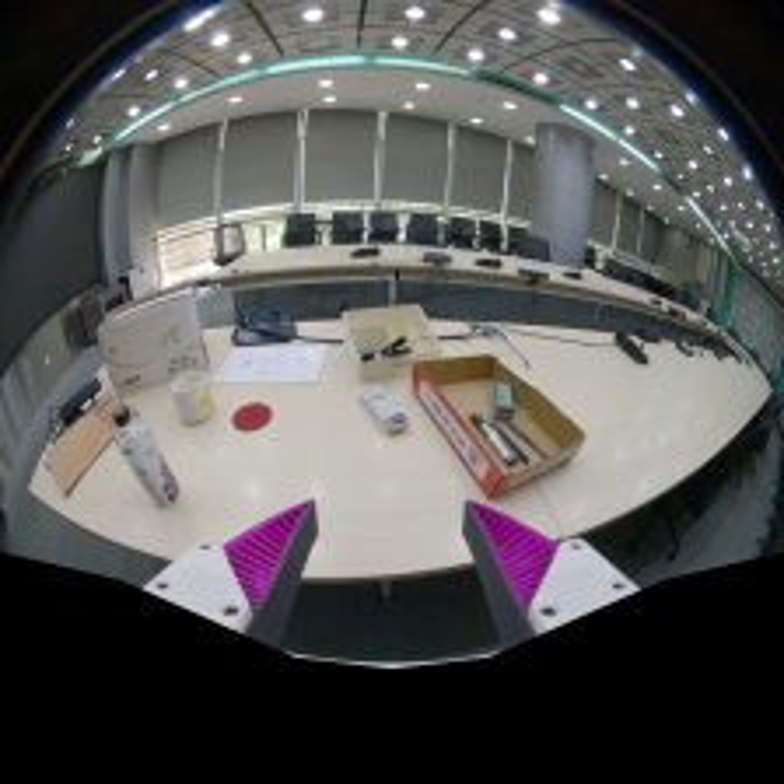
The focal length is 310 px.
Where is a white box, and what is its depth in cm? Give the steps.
Location: (369, 330)
Endpoints: (349, 349), (427, 327)
Size in pixels = √((427 - 349)² + (349 - 327)²) = 81 px
Physical size ≈ 21.7 cm
Depth = focal length × physical size / size in pixels = 310 × 21.7 / 81 = 83.0 cm
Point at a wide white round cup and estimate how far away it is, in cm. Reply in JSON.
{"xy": [190, 397], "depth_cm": 53.1}
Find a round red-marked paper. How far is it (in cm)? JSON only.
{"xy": [250, 418], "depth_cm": 60.0}
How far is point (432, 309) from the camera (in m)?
3.55
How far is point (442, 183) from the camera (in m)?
4.78
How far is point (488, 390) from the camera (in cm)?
73.2
